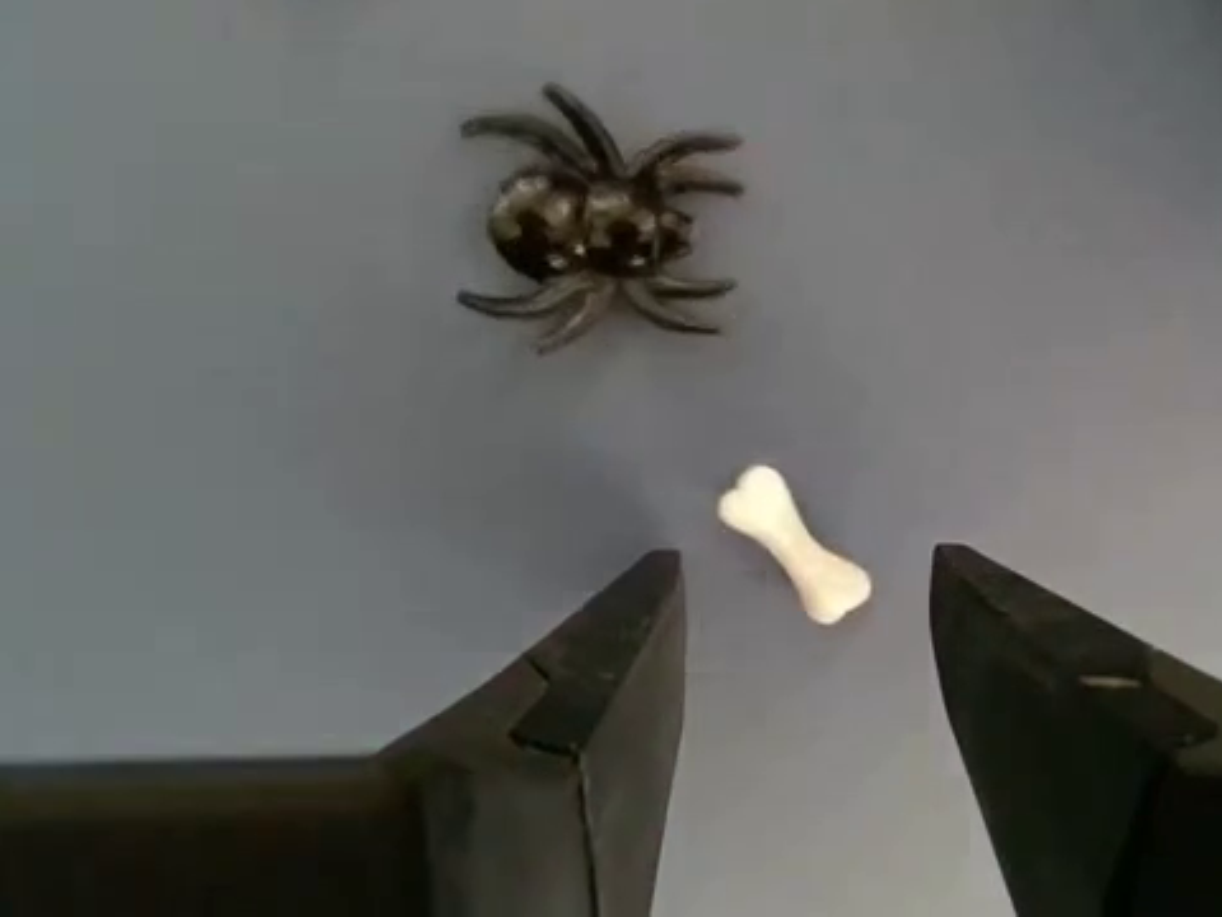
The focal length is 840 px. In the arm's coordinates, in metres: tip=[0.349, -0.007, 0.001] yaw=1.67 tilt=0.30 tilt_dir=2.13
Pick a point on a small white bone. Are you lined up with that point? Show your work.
Small white bone: pixel (757, 505)
Where the gripper would land: (784, 585)
Gap right in the picture ≈ -0.005 m
Gap up in the picture ≈ 0.012 m
Picture right, in the arm's axes = (cos(yaw), sin(yaw)) = (cos(1.67), sin(1.67)) = (-0.099, 0.995)
Picture up, in the arm's axes = (-sin(yaw), cos(yaw)) = (-0.995, -0.099)
Move = gap right · picture right + gap up · picture up = -0.005 · (-0.099, 0.995) + 0.012 · (-0.995, -0.099) = (-0.011, -0.006) m
Goal = tip + move = (0.349, -0.007) + (-0.011, -0.006) = (0.338, -0.013) m
Distance to move = √((-0.011)² + (-0.006)²) = 0.013 m
Lined up (within 0.02 m)? 0.013 < 0.02, so yes
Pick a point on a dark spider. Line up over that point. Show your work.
Dark spider: pixel (586, 230)
Where the gripper would land: (784, 585)
Gap right in the picture ≈ -0.026 m
Gap up in the picture ≈ 0.047 m
Picture right, in the arm's axes = (cos(yaw), sin(yaw)) = (cos(1.67), sin(1.67)) = (-0.099, 0.995)
Picture up, in the arm's axes = (-sin(yaw), cos(yaw)) = (-0.995, -0.099)
Move = gap right · picture right + gap up · picture up = -0.026 · (-0.099, 0.995) + 0.047 · (-0.995, -0.099) = (-0.044, -0.031) m
Goal = tip + move = (0.349, -0.007) + (-0.044, -0.031) = (0.305, -0.038) m
Distance to move = √((-0.044)² + (-0.031)²) = 0.054 m
Already lined up (within 0.02 m)? 0.054 ≥ 0.02, so no
